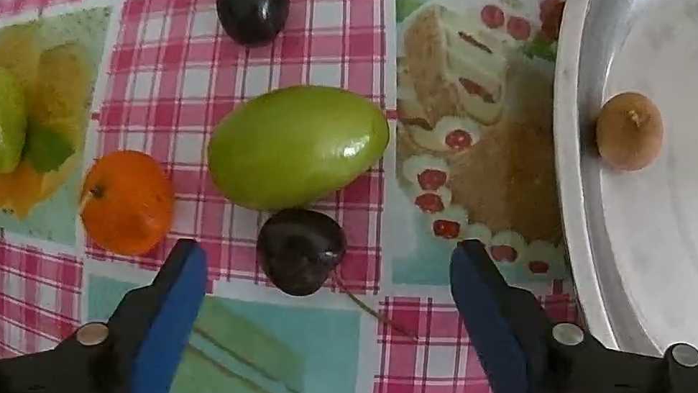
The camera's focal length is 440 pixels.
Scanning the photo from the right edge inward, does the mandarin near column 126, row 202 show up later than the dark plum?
Yes
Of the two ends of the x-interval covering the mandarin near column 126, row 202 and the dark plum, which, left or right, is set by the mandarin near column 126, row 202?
Left
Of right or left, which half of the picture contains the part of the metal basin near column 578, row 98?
Right
